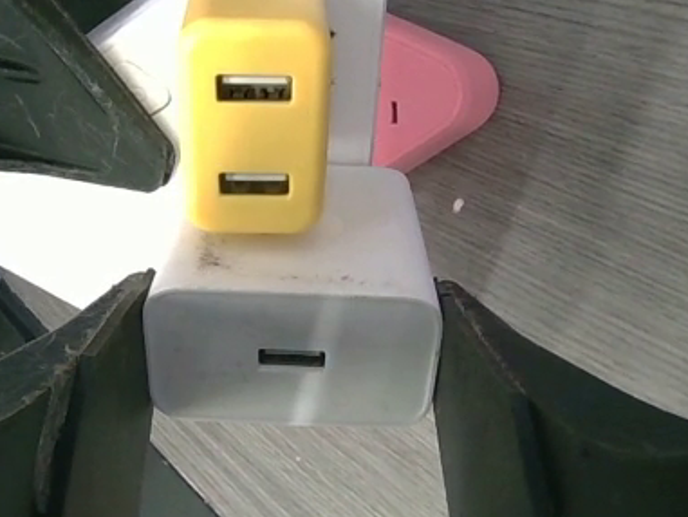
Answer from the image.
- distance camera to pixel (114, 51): 15.6 cm
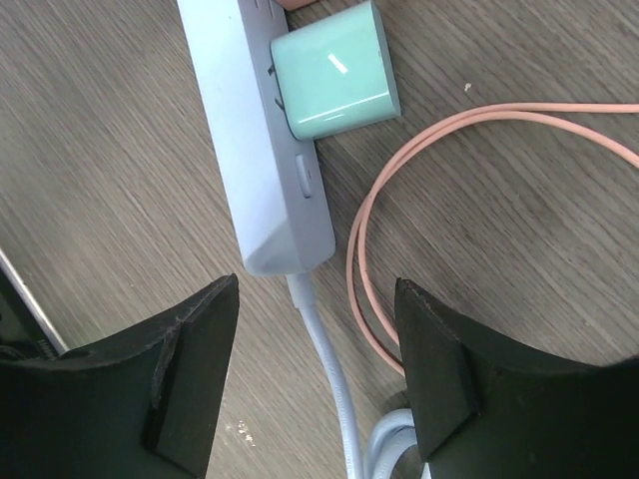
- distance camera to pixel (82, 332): 25.9 cm
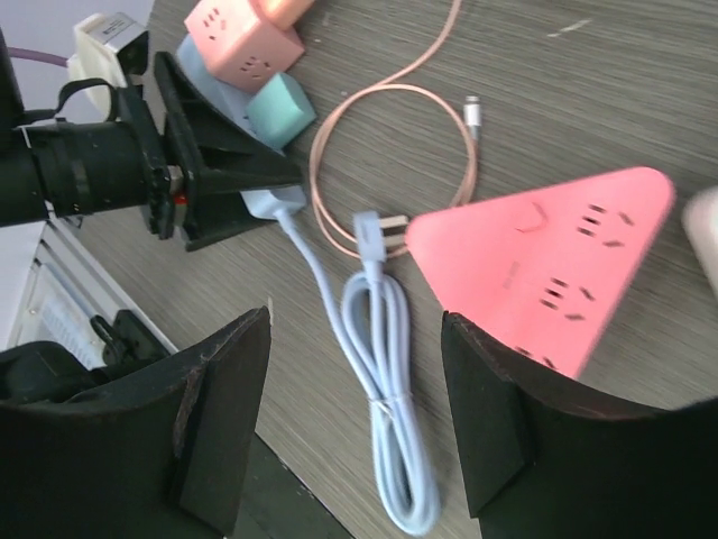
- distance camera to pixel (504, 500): 8.3 cm
